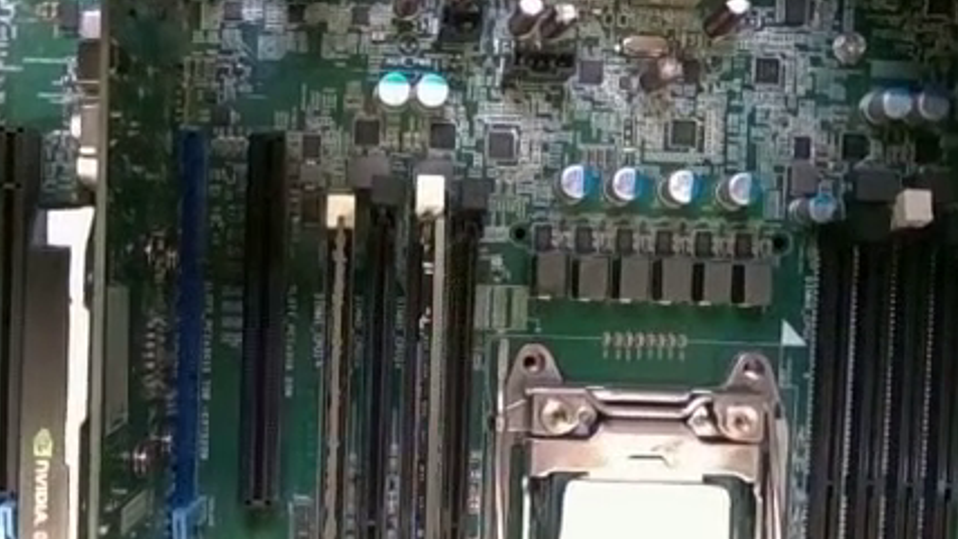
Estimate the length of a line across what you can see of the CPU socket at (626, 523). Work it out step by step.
Real span ≈ 7.4 cm
Edges: (491, 517), (783, 530)
Span in pixels = sqrt((783 - 491)^2 + (530 - 517)^2) = 292 px
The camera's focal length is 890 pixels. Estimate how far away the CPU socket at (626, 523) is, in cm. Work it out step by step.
Distance from the camera = focal length * real span / span in pixels = 890 * 7.4 / 292 = 22.6 cm
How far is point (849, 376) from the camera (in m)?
0.222
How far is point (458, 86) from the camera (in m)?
0.220
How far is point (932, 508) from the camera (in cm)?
22.2
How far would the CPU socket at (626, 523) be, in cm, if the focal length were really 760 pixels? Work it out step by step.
Distance from the camera = focal length * real span / span in pixels = 760 * 7.4 / 292 = 19.3 cm
